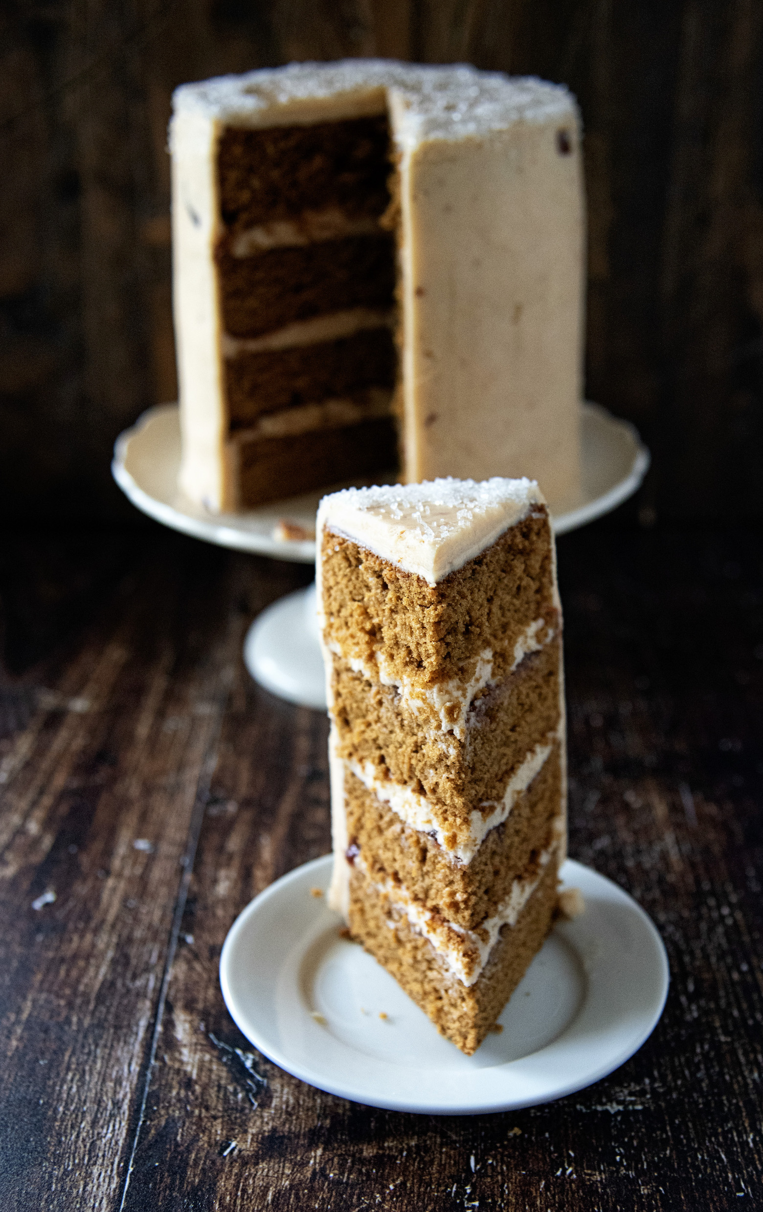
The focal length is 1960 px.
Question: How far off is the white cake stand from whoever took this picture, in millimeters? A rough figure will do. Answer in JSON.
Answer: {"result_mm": 870}

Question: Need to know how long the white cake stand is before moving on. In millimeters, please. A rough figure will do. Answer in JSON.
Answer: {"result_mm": 230}

